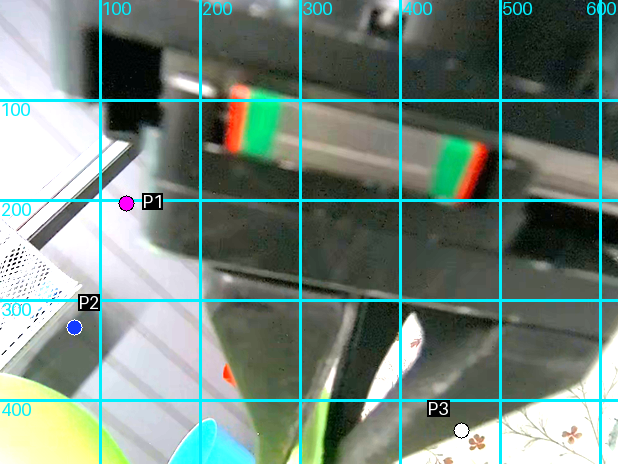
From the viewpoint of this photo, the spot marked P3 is 7.5 centimeters away.
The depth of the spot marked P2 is 54.2 centimeters.
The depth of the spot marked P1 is 60.4 centimeters.
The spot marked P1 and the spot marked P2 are 17.8 centimeters apart.
